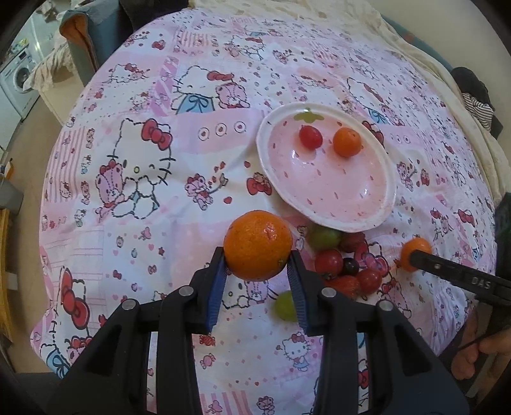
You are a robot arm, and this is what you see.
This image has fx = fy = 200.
Q1. How far is the pink cartoon-print cover from me, looking through this camera?
A1. 19 cm

Q2. Could a parallel gripper set to 5 cm close around the red cherry tomato?
A2. Yes

Q3. Next, the distance between the red cherry tomato at (310, 136) and the pink strawberry-print plate at (377, 220).
A3. 13 cm

